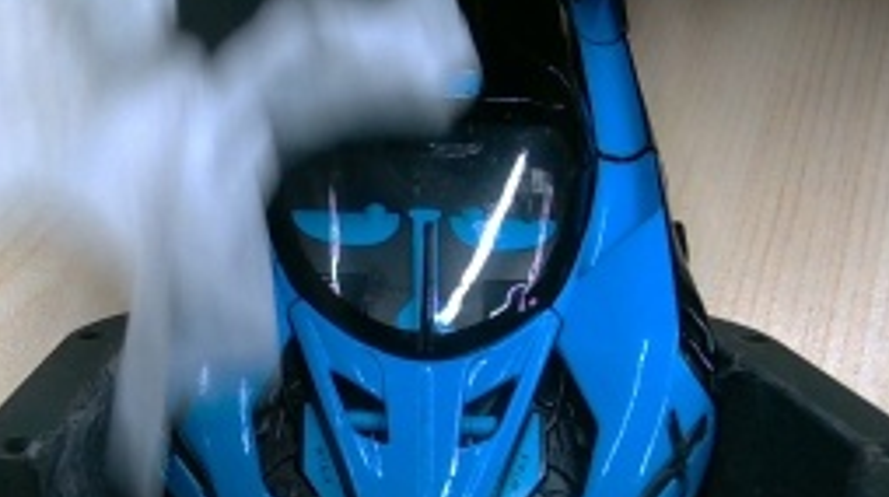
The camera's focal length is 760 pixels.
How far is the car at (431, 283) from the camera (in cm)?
8.4
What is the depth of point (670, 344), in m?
0.081
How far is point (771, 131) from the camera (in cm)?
13.8
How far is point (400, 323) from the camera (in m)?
0.084
